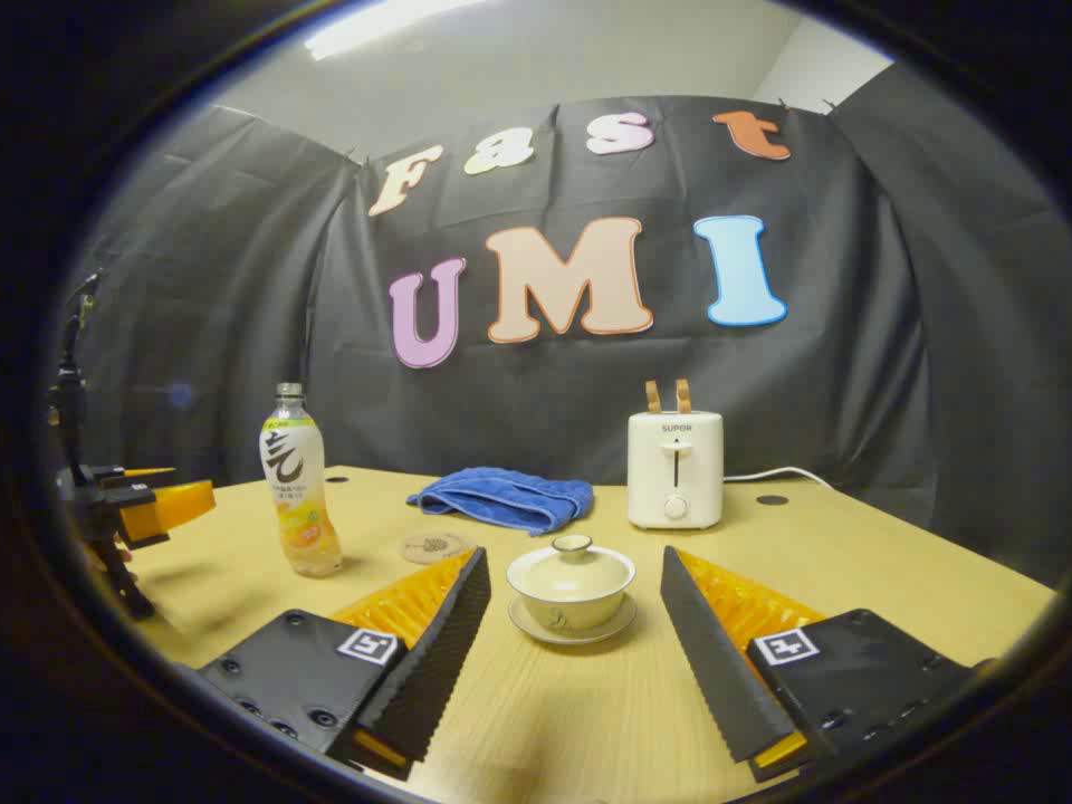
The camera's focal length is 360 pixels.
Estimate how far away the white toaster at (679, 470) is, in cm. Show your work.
Real span ≈ 12.9 cm
Opposite edges: (628, 470), (723, 470)
Apparent span = 723 − 628 = 95 px
Distance from the camera = focal length × real span ÷ apparent span = 360 × 12.9 ÷ 95 = 48.9 cm
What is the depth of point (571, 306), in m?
0.802
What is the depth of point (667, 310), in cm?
77.1
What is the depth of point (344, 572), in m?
0.283
